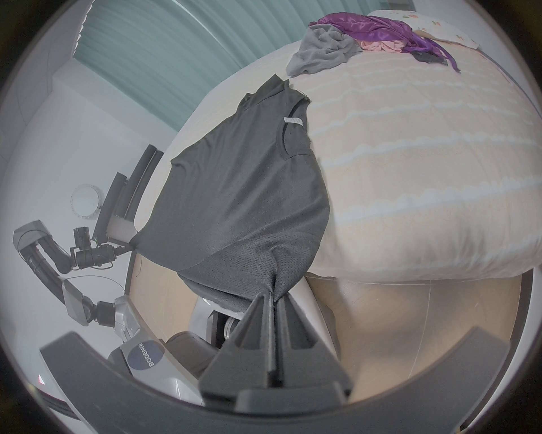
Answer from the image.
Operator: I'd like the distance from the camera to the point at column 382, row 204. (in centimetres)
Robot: 13 centimetres
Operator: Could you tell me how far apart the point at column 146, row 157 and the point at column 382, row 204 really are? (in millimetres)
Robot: 2725 millimetres
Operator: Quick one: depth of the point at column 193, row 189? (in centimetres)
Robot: 33 centimetres
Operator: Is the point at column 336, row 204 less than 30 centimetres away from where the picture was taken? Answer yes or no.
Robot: Yes
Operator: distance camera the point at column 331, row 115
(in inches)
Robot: 8 inches
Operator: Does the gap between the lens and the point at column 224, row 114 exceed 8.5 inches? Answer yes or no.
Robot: Yes
